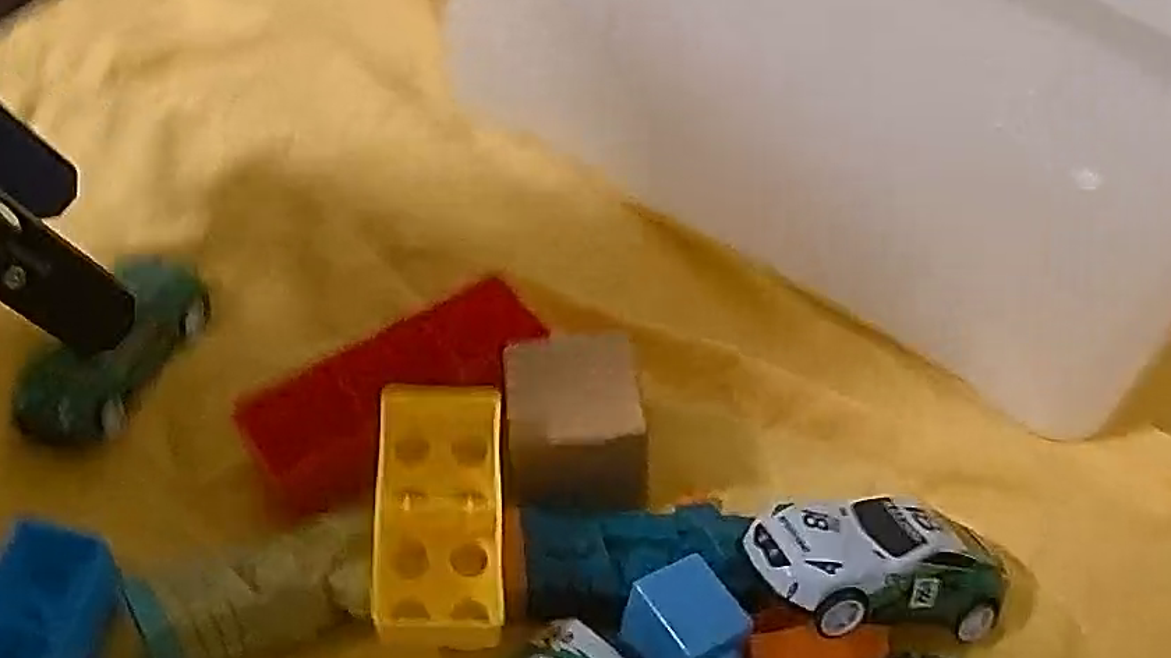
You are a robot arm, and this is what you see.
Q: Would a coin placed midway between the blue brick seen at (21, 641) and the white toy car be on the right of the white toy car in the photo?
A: No.
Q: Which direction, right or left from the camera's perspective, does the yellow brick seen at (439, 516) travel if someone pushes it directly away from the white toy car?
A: Left.
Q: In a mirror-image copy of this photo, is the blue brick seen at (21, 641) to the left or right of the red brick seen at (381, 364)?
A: Right.
